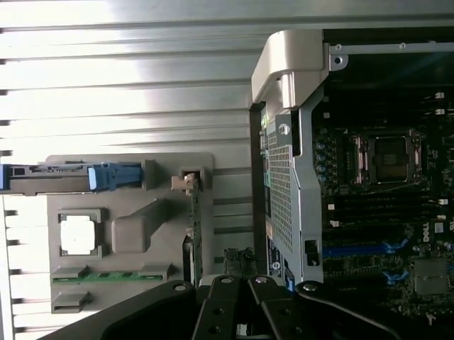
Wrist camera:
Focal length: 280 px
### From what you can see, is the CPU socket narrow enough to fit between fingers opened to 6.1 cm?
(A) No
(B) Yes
A

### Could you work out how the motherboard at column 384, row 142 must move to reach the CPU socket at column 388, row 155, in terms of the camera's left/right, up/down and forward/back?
0.6 cm right, 1.7 cm down, 0.1 cm forward

